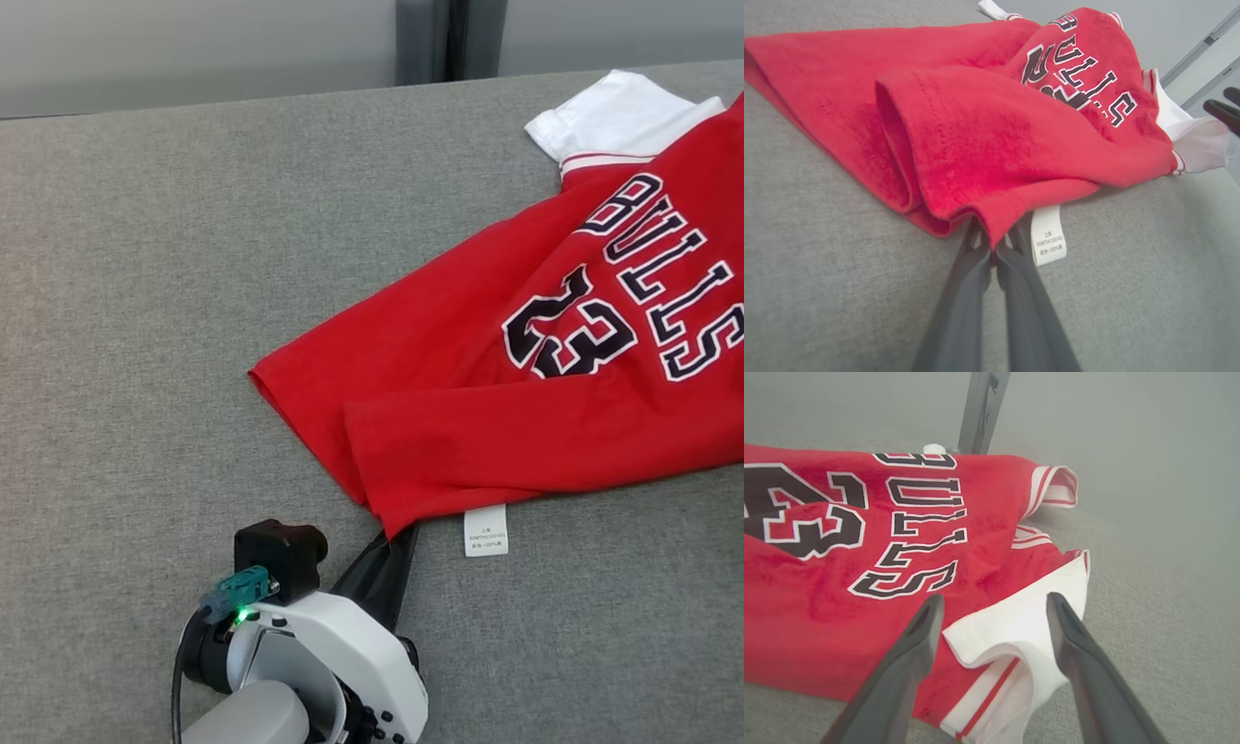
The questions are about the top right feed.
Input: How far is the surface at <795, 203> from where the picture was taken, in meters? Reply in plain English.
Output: From the viewpoint of this photo, the surface at <795, 203> is 0.096 m away.
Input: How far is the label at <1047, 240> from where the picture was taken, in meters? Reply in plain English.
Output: From the viewpoint of this photo, the label at <1047, 240> is 0.136 m away.
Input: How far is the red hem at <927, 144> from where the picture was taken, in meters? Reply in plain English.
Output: From the viewpoint of this photo, the red hem at <927, 144> is 0.096 m away.
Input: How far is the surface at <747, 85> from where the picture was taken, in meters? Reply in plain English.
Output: From the viewpoint of this photo, the surface at <747, 85> is 0.110 m away.
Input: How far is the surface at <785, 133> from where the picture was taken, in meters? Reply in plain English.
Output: From the viewpoint of this photo, the surface at <785, 133> is 0.107 m away.
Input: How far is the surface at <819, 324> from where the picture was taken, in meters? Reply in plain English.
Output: From the viewpoint of this photo, the surface at <819, 324> is 0.083 m away.
